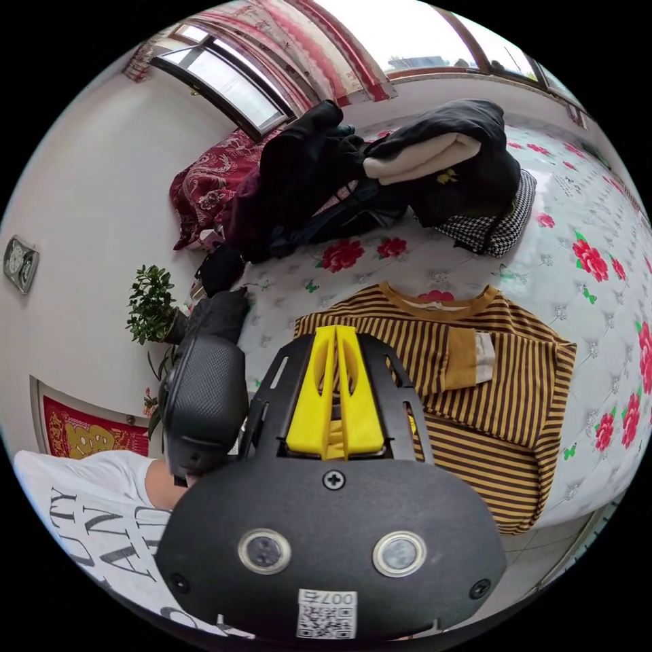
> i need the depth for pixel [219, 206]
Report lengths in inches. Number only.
30.1
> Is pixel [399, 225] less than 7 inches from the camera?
No
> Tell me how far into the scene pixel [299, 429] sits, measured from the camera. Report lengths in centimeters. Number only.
6.3
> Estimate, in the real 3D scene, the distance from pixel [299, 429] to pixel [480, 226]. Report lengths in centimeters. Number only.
40.9
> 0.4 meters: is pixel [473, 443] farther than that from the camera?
No
